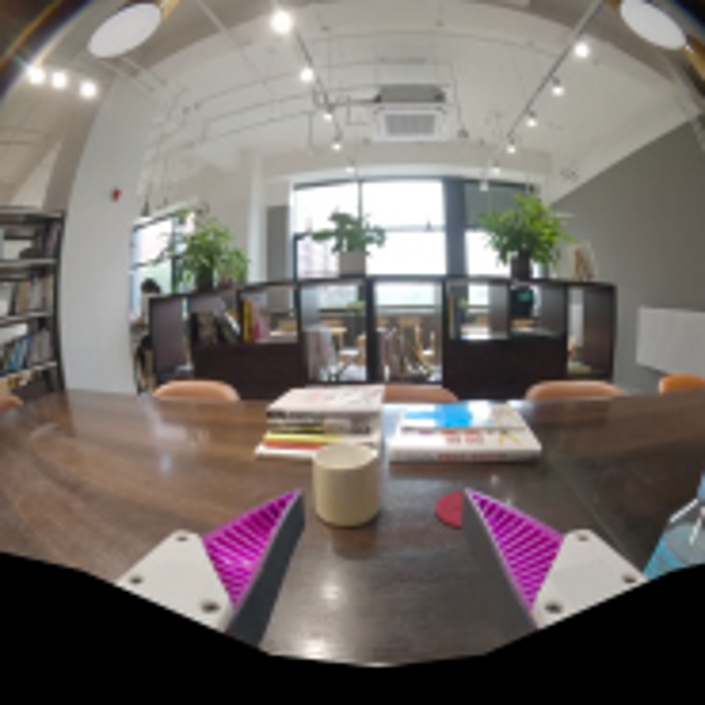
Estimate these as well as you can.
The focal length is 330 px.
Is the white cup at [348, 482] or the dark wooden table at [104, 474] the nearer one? white cup
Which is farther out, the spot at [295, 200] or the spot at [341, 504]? spot at [295, 200]
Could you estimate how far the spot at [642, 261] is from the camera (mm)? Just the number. 2746
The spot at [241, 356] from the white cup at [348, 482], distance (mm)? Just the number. 1617
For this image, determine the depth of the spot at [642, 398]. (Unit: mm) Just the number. 754
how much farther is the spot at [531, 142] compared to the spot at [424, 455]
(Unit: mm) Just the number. 3808
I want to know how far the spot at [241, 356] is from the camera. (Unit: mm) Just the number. 1862
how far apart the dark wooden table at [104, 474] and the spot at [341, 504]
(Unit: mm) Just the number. 498
